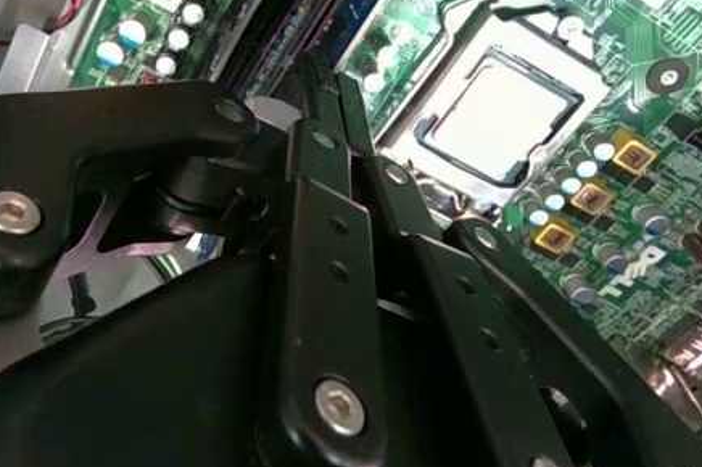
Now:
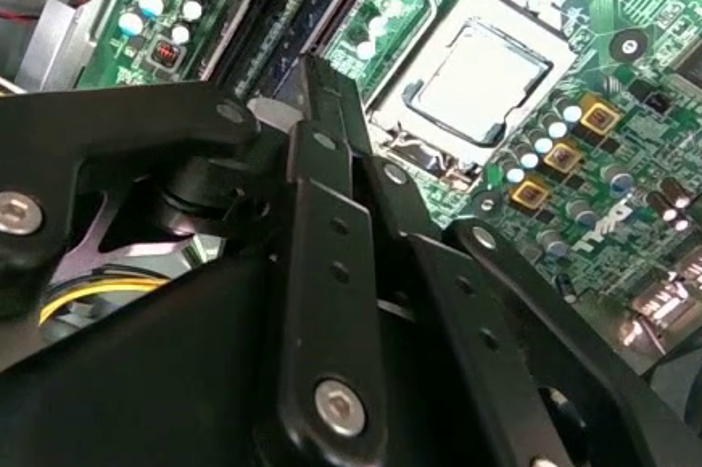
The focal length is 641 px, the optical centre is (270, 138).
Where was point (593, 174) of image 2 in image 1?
[624, 215]
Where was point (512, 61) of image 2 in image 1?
[538, 94]
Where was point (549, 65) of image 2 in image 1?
[579, 98]
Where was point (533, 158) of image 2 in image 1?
[559, 200]
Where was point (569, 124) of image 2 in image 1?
[599, 163]
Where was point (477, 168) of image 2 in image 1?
[496, 209]
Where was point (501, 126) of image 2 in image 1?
[524, 164]
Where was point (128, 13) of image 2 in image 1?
[107, 41]
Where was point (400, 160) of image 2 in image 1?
hidden
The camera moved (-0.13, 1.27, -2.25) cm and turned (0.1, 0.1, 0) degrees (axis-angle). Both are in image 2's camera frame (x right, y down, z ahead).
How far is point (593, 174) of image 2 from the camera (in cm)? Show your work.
Match in image 1: (624, 215)
Lens distortion: small
Corrected for the turn = (624, 215) rotated by (-0.1, -0.1, 0) degrees = (623, 216)
Disparity in y = 216 - 174 = 42 px
Pixels from centre = 216 - 138 = 78 px
Depth = (focal length * move down - pixels from centre * move ahead) / disparity = (641 * 1.27 - 78 * (-2.25)) / 42 = (814.07 - (-175.5)) / 42 = 989.57 / 42 = 23.6 cm
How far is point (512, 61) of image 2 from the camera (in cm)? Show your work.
Match in image 1: (538, 94)
Lens distortion: small
Corrected for the turn = (538, 94) rotated by (-0.1, -0.1, 0) degrees = (537, 95)
Disparity in y = 95 - 61 = 34 px
Pixels from centre = 95 - 138 = -43 px
Depth = (focal length * move down - pixels from centre * move ahead) / disparity = (641 * 1.27 - (-43) * (-2.25)) / 34 = (814.07 - 96.75) / 34 = 717.32 / 34 = 21.1 cm
